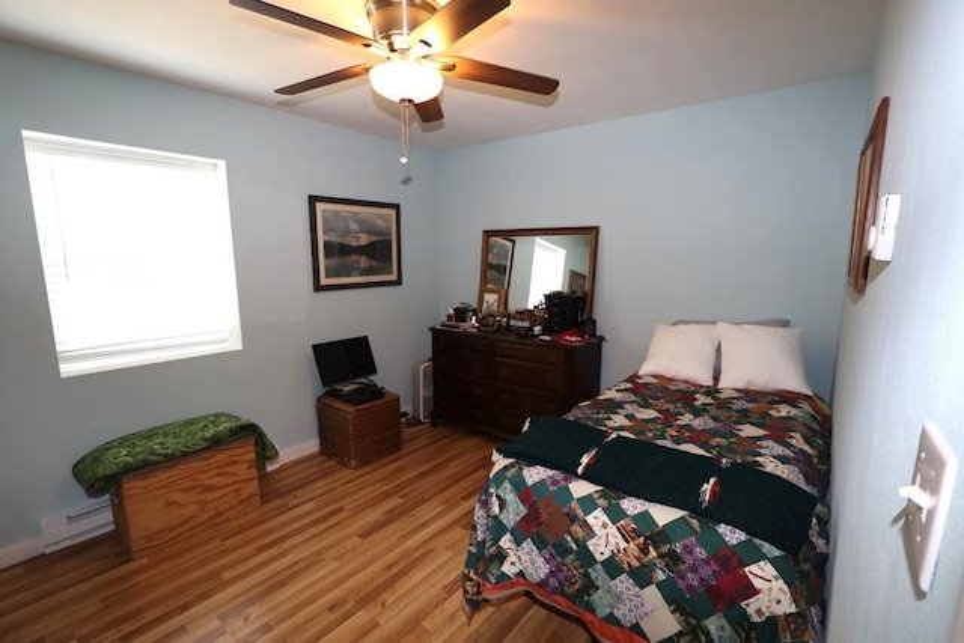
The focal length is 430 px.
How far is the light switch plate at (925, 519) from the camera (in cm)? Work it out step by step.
Endpoints: (944, 438), (914, 583)
Actual span ≈ 15.3 cm
Apparent span = √((944 - 914)² + (583 - 438)²) = 148 px
Depth = focal length · actual span / apparent span = 430 · 15.3 / 148 = 44.5 cm
